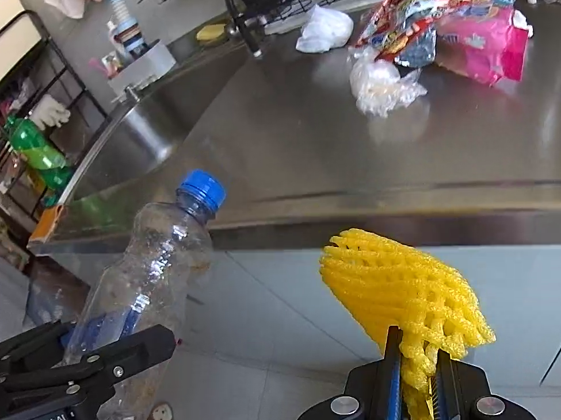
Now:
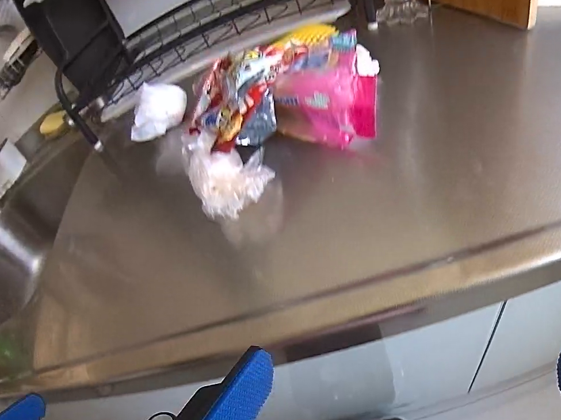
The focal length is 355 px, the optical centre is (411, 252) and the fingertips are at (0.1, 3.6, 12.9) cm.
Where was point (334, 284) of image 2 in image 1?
[455, 180]
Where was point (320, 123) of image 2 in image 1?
[474, 61]
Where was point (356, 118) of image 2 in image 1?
[506, 60]
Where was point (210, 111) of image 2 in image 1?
[377, 34]
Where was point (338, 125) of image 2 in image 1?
[490, 65]
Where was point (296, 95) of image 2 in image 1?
[457, 34]
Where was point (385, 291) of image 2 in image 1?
[498, 194]
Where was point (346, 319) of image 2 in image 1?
[459, 209]
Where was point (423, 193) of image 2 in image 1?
[552, 134]
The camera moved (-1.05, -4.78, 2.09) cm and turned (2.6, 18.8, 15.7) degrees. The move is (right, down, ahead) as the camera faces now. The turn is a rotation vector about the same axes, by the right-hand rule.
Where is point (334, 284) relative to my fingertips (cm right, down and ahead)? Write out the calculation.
Match in image 1: (455, 180)
Lens distortion: small
Without the rotation = (455, 180) rotated by (-2.6, -18.8, -15.7) degrees = (319, 202)
Parallax in y = 202 − 284 = -82 px
Pixels from centre = 202 − 252 = -50 px
Depth = (focal length × move down − pixels from centre × move ahead) ÷ parallax = (355 × (-4.78) − (-50) × 2.09) ÷ (-82) = (-1696.9 − (-104.5)) ÷ (-82) = -1592.4 ÷ (-82) = 19.4 cm
Right of the camera = (x − centre x) × depth ÷ focal length = (334 − 411) × 19.4 ÷ 355 = -4.2 cm
Down from the camera = (y − centre y) × depth ÷ focal length = (284 − 252) × 19.4 ÷ 355 = 1.7 cm
Offset = (right, down, depth) − fingertips = (-4.2, 1.7, 19.4) − (0.1, 3.6, 12.9) = (-4.3, -1.9, 6.5) cm
Would closing now pinch that exact spot? no
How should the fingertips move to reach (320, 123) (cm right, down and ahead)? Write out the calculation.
Match in image 1: (474, 61)
Lens distortion: too large to triangulate
Depth by eye ≈ 23.7 cm
Right of the camera ≈ -6.5 cm
Down from the camera ≈ -9.3 cm
Offset = (right, down, depth) − fingertips = (-6.5, -9.3, 23.7) − (0.1, 3.6, 12.9) = (-6.6, -12.9, 10.8) cm
Would closing now pinch that exact spot? no
